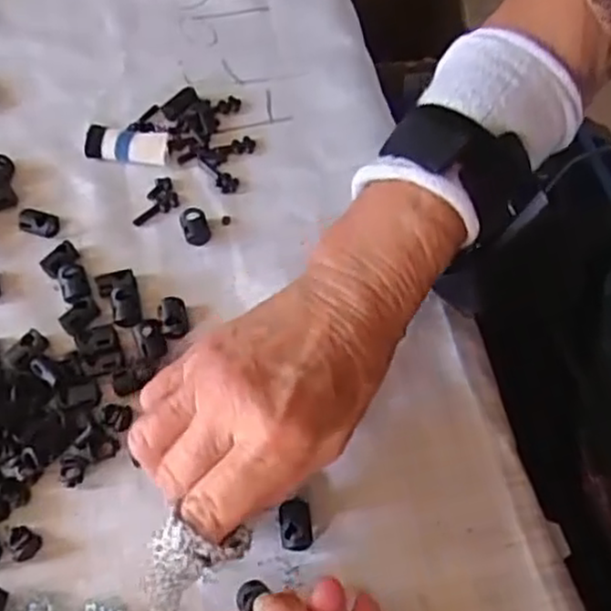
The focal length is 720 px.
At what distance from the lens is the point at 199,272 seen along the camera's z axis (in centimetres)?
37.7

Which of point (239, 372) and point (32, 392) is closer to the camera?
point (239, 372)

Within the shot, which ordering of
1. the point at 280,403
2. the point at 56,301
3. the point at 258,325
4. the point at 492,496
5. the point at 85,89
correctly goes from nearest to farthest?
the point at 280,403 < the point at 258,325 < the point at 492,496 < the point at 56,301 < the point at 85,89

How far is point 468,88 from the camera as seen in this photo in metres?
0.309

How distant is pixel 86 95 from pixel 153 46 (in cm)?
5.5

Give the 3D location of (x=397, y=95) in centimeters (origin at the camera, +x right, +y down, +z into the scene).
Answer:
(9.1, -20.9, 71.1)

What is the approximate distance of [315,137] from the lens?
417 millimetres

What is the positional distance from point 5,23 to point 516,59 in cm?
33.3

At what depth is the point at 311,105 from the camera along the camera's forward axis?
1.399 feet

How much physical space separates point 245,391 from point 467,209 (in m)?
0.121

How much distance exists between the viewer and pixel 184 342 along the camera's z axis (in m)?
0.359

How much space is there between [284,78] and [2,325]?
216mm

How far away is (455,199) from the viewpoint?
0.298 m

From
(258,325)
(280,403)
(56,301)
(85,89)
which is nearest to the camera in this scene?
(280,403)

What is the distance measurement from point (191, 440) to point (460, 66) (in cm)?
19.6

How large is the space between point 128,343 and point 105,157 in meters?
0.117

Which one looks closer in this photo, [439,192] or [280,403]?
[280,403]

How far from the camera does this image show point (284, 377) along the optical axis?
0.269 meters

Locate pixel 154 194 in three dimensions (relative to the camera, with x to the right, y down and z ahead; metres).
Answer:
(-0.083, -0.061, 0.398)

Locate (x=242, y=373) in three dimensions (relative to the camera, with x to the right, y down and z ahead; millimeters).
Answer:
(-24, 26, 272)

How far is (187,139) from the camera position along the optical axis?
0.414 m

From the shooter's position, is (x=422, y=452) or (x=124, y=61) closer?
(x=422, y=452)

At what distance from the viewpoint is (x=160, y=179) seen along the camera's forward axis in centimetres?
40.1
